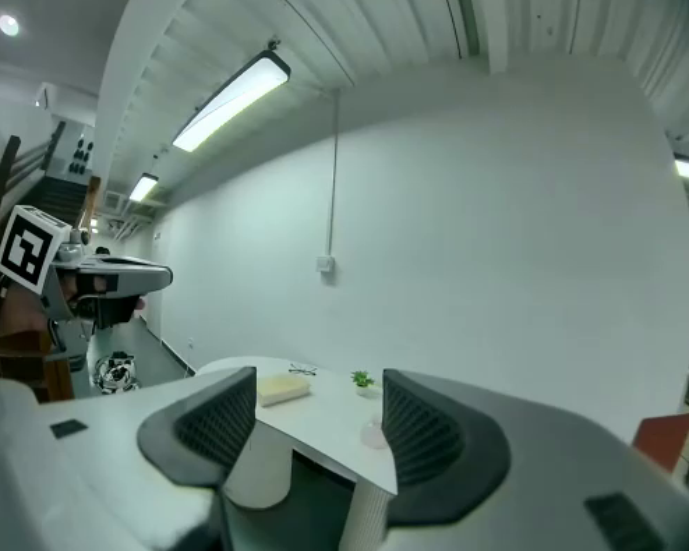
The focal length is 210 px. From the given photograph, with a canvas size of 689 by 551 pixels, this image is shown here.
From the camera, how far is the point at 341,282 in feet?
3.747

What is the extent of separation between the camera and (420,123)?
97.1cm

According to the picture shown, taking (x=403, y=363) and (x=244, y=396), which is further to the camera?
(x=403, y=363)

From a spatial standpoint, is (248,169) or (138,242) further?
(138,242)

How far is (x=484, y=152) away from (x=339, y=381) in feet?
4.175

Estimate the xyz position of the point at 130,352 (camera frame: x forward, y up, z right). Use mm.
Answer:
(1986, -1164, -2961)

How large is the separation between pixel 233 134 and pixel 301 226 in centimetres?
144.9

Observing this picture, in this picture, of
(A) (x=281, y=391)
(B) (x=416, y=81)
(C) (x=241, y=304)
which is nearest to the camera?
(A) (x=281, y=391)

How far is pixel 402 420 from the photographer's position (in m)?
0.093

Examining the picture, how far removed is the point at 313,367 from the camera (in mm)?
1087

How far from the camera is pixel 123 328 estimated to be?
102.85 inches

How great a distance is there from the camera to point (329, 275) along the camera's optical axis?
1.175 meters

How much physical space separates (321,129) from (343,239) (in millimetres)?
856

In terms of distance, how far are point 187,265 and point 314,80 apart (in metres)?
2.358

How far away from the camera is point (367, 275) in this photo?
1073 mm

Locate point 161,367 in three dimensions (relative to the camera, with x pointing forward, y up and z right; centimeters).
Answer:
(193.3, -121.2, -223.9)

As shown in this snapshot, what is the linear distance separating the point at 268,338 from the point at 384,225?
3.440 feet

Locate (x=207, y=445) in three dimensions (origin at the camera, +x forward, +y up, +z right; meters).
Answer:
(0.058, -0.068, -0.050)

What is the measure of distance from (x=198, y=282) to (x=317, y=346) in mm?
1617

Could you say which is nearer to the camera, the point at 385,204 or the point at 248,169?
the point at 385,204

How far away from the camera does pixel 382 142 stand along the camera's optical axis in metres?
1.070

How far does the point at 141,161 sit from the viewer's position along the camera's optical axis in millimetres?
1805

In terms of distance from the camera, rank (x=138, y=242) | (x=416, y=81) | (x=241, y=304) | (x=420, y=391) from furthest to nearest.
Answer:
(x=138, y=242)
(x=241, y=304)
(x=416, y=81)
(x=420, y=391)
